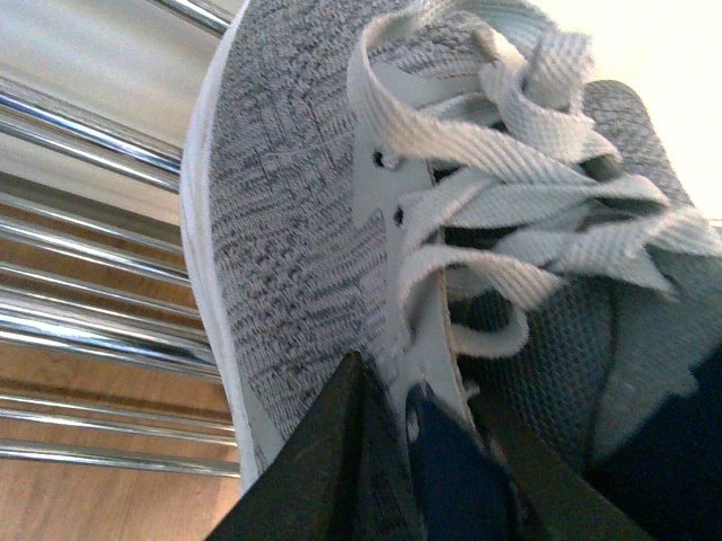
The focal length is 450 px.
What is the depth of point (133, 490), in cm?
57.5
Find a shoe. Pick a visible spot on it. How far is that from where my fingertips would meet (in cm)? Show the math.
Where the fingertips would meet: pixel (400, 370), depth ≈ 10.2 cm
Shoe: pixel (440, 216), depth ≈ 7.4 cm
Forward = object depth - fingertip depth = 7.4 - 10.2 = -2.8 cm
Right of the fingertips ≈ 0.4 cm
Down from the fingertips ≈ -3.1 cm
Straight-line distance = sqrt(forward^2 + right^2 + down^2) = sqrt((-2.8)^2 + 0.4^2 + (-3.1)^2) = 4.2 cm
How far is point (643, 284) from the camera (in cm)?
7.8
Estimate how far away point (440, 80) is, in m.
0.093
